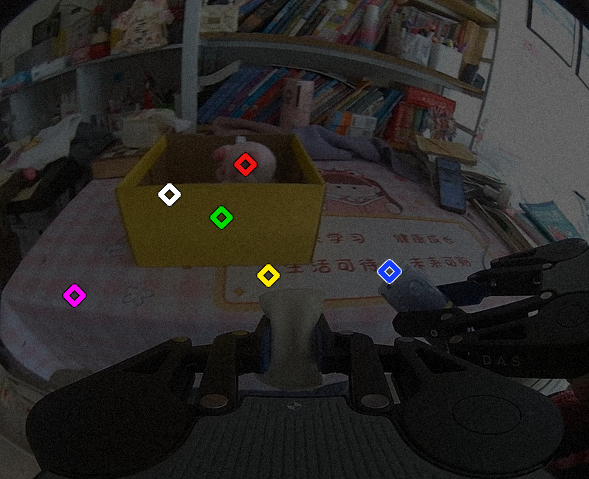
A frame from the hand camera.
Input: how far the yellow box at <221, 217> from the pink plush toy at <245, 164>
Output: Looks like 0.077 m.
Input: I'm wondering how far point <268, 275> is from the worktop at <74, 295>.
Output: They're about 0.262 m apart.
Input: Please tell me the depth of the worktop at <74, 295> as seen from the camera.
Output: I'd estimate 0.264 m.
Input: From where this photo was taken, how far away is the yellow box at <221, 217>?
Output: Somewhere near 0.295 m.
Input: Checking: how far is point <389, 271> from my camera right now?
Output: Around 0.375 m.
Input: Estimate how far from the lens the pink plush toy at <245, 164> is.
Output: Somewhere near 0.320 m.
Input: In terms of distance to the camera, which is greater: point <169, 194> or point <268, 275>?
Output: Point <268, 275>, it's more distant.
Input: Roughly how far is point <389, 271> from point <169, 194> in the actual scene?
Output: approx 0.301 m
